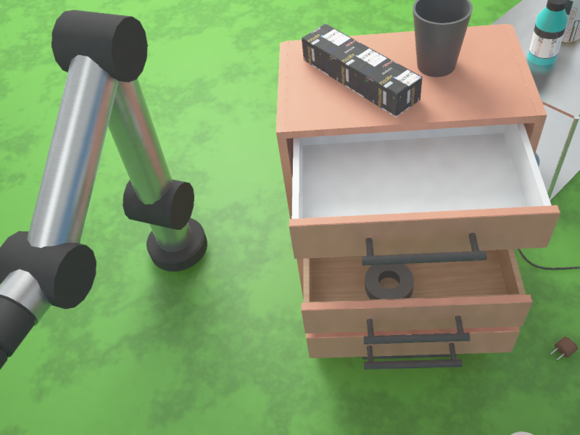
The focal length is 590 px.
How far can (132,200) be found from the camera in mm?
1047

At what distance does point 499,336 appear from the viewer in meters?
0.85

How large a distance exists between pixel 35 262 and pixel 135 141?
25.7cm

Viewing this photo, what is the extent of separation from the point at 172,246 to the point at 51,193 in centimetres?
36.9

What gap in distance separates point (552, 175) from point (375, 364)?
2.032 feet

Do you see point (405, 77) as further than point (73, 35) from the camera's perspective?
No

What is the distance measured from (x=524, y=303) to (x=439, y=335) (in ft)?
0.39

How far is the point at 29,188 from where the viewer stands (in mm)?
1348

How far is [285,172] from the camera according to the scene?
0.82 m

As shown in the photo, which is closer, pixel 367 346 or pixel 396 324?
pixel 396 324

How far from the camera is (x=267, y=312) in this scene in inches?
42.52

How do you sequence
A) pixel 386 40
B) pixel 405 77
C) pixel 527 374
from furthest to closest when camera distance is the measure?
pixel 527 374 > pixel 386 40 > pixel 405 77

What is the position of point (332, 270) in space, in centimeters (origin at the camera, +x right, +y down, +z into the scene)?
(6.5, 8.1, 91.1)

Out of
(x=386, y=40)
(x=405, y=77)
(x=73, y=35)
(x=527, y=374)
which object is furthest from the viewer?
(x=527, y=374)

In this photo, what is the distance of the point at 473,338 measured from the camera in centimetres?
85.3

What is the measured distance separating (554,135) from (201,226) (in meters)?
0.78

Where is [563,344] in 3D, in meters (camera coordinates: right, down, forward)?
(0.447, 0.206, 0.966)

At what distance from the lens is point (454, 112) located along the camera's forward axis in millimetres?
753

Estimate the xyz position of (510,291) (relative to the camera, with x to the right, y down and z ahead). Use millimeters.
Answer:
(312, 105, 836)

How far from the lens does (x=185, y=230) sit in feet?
3.71

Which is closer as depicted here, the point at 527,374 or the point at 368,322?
the point at 368,322

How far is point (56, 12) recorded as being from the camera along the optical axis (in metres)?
1.82
